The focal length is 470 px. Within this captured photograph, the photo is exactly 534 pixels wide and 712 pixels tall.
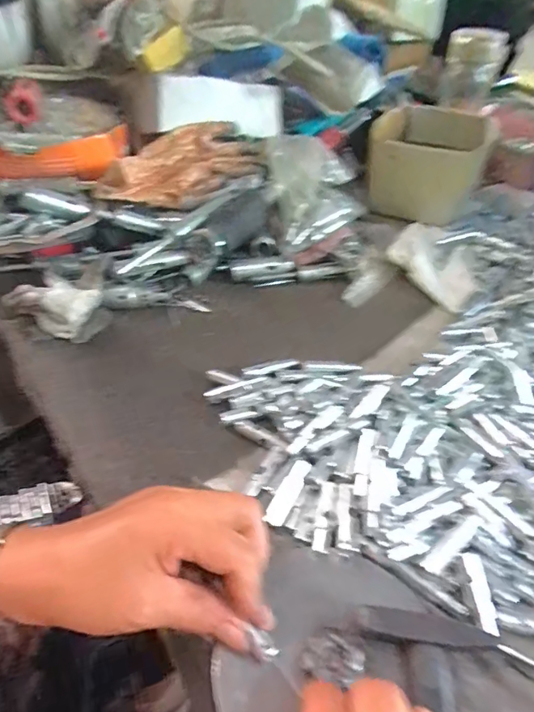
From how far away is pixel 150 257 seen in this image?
0.483 meters

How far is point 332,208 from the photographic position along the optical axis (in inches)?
21.49

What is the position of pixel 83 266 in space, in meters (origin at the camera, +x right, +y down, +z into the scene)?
(-0.196, -0.096, 0.500)

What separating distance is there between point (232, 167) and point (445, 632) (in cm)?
49.4

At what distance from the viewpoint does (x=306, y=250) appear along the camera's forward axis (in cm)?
54.4

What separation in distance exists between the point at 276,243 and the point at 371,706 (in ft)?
1.442

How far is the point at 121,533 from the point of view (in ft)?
0.811

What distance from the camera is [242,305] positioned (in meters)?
0.507

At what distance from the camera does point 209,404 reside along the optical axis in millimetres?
400

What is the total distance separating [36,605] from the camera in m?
0.236

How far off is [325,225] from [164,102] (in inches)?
9.65

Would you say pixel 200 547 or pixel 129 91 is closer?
pixel 200 547

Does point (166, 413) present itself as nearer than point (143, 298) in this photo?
Yes

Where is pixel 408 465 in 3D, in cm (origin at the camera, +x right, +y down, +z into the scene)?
(10.3, 8.0, 34.0)

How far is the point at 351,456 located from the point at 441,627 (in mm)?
121

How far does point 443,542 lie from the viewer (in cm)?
30.3

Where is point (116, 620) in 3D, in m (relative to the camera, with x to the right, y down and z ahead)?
(-0.077, 0.135, 0.239)

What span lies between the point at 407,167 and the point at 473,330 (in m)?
0.262

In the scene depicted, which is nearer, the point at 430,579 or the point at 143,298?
the point at 430,579

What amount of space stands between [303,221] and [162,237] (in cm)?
16.0

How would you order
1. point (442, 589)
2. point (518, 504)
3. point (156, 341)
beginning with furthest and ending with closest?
point (156, 341) → point (518, 504) → point (442, 589)

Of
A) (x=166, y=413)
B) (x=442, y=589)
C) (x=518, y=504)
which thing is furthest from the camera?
(x=166, y=413)

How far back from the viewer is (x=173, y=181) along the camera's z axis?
1.791ft
